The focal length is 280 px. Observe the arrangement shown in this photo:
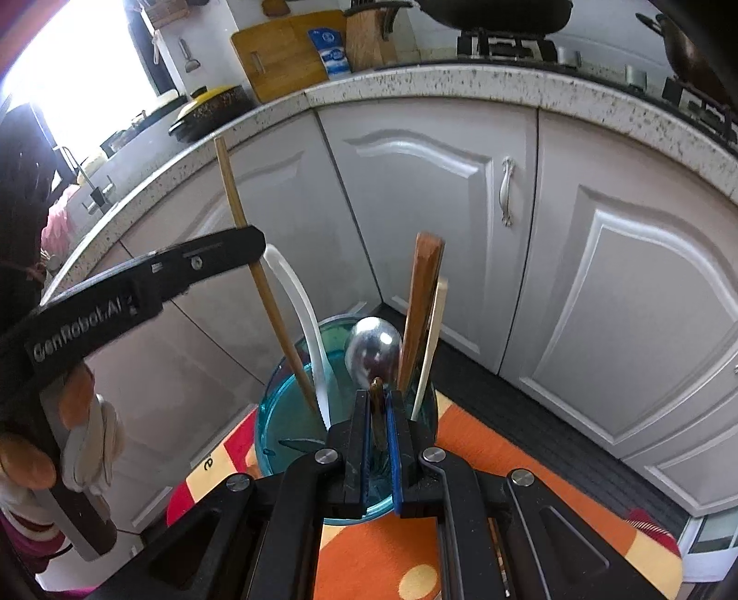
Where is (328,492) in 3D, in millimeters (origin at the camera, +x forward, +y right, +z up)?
(70, -12, -47)

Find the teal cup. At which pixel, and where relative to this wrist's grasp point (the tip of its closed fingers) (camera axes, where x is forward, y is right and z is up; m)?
[277, 416], offset (0.058, -0.068, -0.026)

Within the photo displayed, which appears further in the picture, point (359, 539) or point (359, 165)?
point (359, 165)

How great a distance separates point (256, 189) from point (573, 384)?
772mm

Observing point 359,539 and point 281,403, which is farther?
point 359,539

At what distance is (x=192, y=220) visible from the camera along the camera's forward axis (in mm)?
430

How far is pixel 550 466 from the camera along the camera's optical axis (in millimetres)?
560

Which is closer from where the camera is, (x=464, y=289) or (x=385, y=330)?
(x=385, y=330)

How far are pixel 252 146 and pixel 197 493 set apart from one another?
0.581m

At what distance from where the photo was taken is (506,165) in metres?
0.295

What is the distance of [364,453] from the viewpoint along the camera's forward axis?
3.33 inches

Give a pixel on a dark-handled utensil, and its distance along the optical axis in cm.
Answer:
(377, 406), 12.2 cm

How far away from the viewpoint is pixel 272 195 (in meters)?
0.525

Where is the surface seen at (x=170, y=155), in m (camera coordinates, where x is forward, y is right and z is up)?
(0.656, -0.685, 0.586)

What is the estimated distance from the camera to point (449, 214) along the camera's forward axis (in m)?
0.454

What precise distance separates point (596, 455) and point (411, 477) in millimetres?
798

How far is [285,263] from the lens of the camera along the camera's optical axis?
0.494ft

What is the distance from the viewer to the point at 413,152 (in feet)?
1.313
